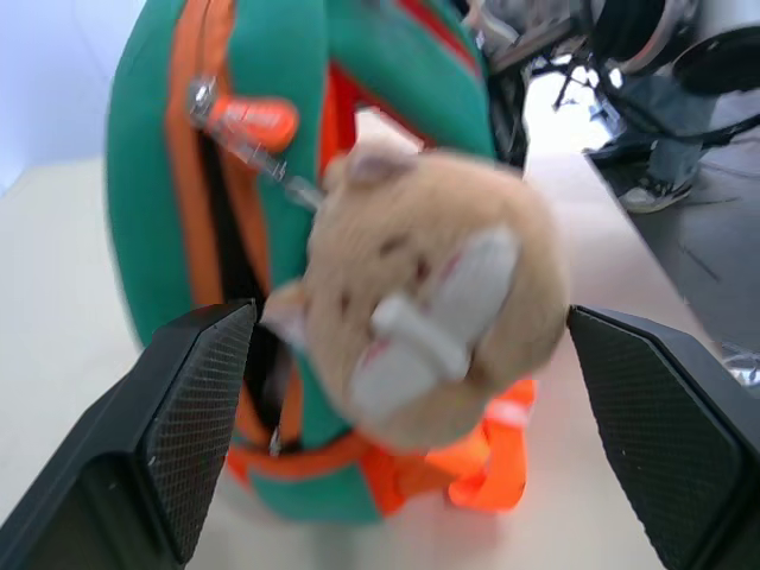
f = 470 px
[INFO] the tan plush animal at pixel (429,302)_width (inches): 2.5
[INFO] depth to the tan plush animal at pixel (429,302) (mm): 102
